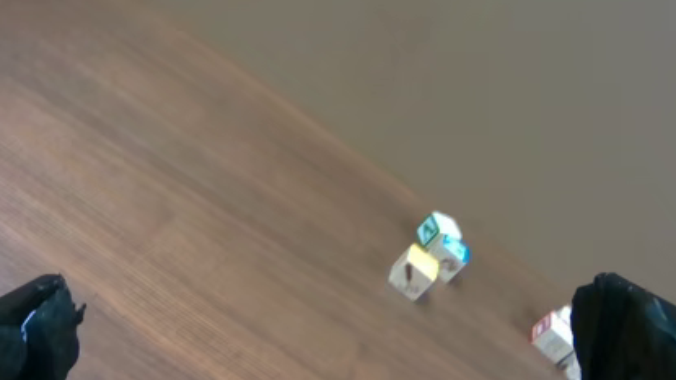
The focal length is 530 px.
Tell me if the cream cube located at (414, 271) would slide into a 2 centimeters opening without touching the sides.
1. Yes
2. No
2
depth of the cream cube located at (414, 271)
1. 46.2 centimeters
2. 93.3 centimeters
1
